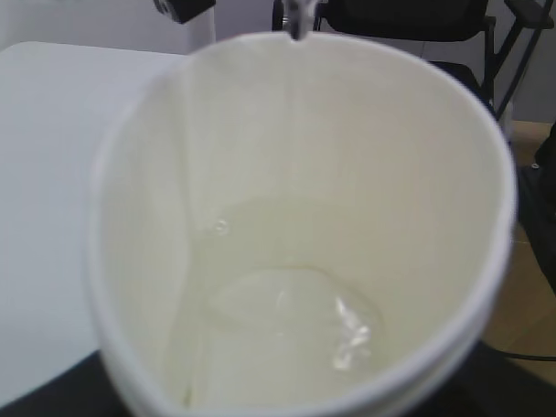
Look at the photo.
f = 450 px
Which object lies further away from the lens, the spot at pixel <480, 363> or the spot at pixel <487, 29>? Answer in JSON.
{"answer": "spot at pixel <487, 29>"}

how far away is the spot at pixel <1, 69> from the spot at pixel <515, 7>
Use feet. A rough figure will do. Answer in JSON.
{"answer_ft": 4}

Guess how far the spot at pixel <1, 69> is from the lens. Use feet. A rough figure will do. Answer in JSON.
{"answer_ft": 2}

Work out how far the spot at pixel <515, 7> is from the camera's viewpoint. Use feet. A rough figure will do. Answer in JSON.
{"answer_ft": 4}

How far from the camera would you say the spot at pixel <376, 11> is in feet? A rough figure will do. Answer in JSON.
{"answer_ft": 5}

Which is the more faraway one, the spot at pixel <435, 48> or the spot at pixel <62, 343>? Answer in JSON.
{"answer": "spot at pixel <435, 48>"}

